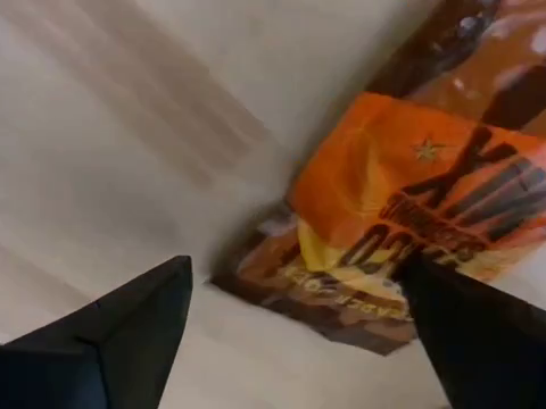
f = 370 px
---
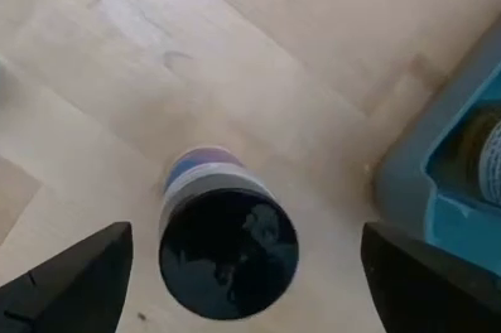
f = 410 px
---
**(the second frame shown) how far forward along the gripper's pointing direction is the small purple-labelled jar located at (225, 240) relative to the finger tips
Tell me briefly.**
Roughly 8 mm ahead of the tips.

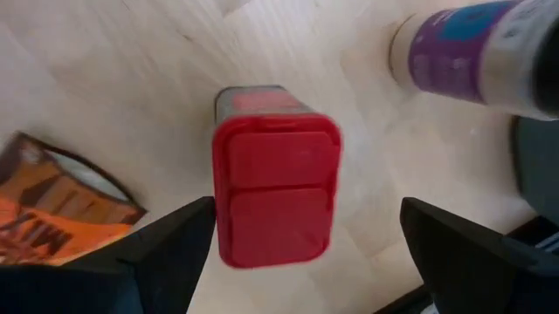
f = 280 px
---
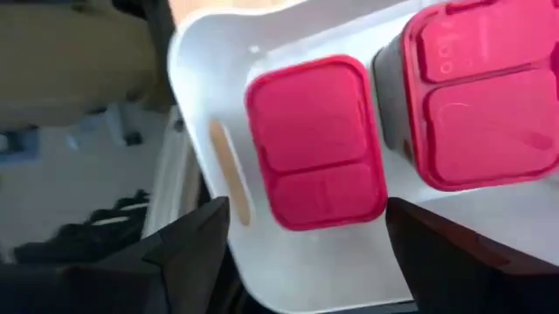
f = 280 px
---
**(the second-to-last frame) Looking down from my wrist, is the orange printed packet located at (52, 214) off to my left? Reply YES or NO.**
YES.

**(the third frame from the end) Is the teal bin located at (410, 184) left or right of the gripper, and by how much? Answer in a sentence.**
It's 84 mm to the right.

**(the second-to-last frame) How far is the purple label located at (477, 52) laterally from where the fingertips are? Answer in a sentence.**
It comes to 72 mm to the right.

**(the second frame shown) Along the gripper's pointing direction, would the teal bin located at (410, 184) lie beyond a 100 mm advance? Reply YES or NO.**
NO.

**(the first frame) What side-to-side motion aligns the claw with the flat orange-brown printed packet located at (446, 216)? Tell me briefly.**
Estimate: 35 mm to the right.

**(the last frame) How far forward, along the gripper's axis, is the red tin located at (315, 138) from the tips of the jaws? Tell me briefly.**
8 mm in the pointing direction.

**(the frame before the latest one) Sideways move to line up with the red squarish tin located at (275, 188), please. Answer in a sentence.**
That's 13 mm to the left.

